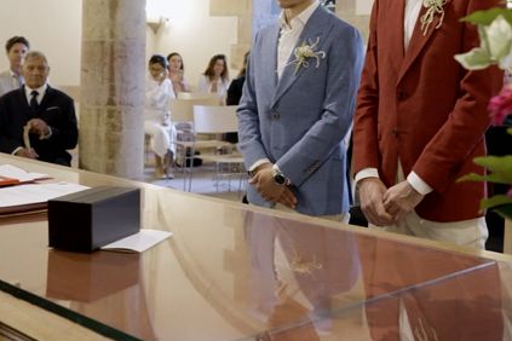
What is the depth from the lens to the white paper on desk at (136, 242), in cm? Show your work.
Opposite edges: (101, 249), (171, 234)
Physical span parallel to the image plane ≈ 13.0 cm
Apparent span = √((171 − 101)² + (249 − 234)²) = 72 px
Focal length ≈ 820 px
Distance = focal length × physical span ÷ apparent span = 820 × 13.0 ÷ 72 = 148.1 cm
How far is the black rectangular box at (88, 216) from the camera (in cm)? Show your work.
Opposite edges: (47, 219), (140, 219)
Physical span parallel to the image plane ≈ 16.2 cm
Apparent span = 140 − 47 = 93 px
Distance = focal length × physical span ÷ apparent span = 820 × 16.2 ÷ 93 = 142.8 cm
